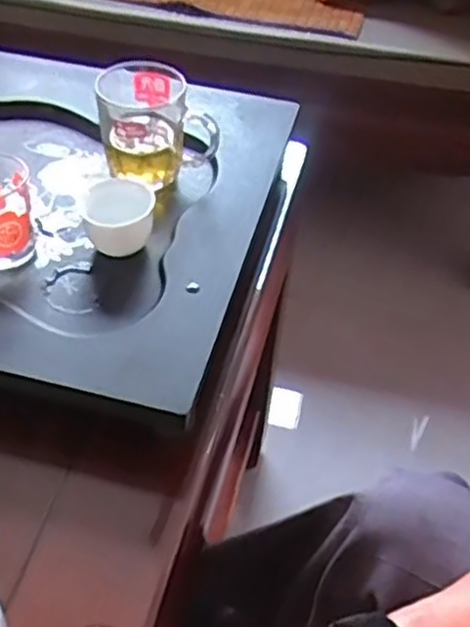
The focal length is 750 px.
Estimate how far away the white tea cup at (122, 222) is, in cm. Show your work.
Edges: (118, 178), (118, 257)
Real size ≈ 6.0 cm
Size in the image = 257 - 178 = 79 px
Distance from the camera = focal length · real size / size in the image = 750 · 6.0 / 79 = 57.0 cm
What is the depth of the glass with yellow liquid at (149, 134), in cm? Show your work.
Edges: (156, 62), (156, 192)
Real size ≈ 10.7 cm
Size in the image = 192 - 62 = 130 px
Distance from the camera = focal length · real size / size in the image = 750 · 10.7 / 130 = 61.7 cm
